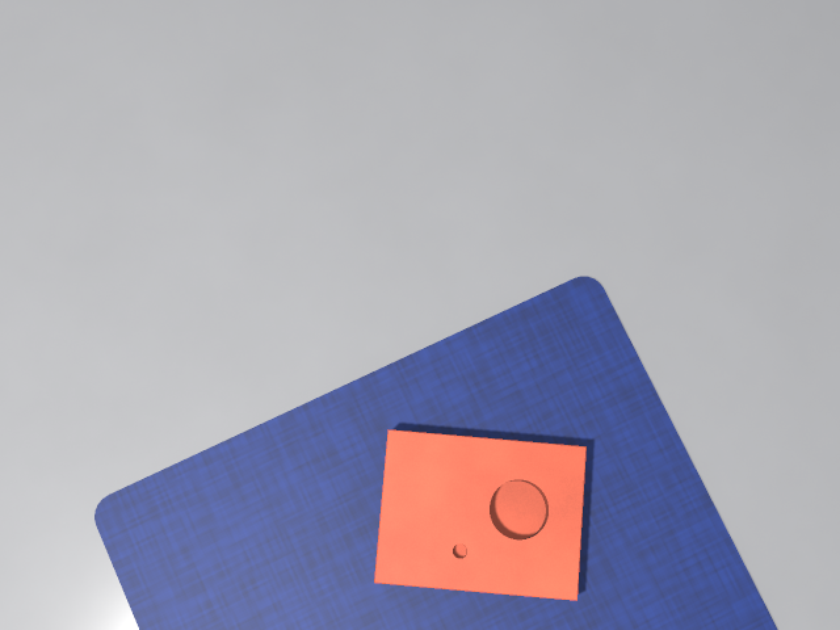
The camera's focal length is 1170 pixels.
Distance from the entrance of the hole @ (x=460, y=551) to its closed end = 0.7 centimeters
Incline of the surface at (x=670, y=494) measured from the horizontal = 0 degrees
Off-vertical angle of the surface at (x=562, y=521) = 90 degrees
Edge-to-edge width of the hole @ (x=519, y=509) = 3.0 centimeters
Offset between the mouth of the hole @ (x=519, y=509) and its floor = 1.4 centimeters
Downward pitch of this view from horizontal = 79 degrees
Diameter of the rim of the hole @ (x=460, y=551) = 0.7 centimeters
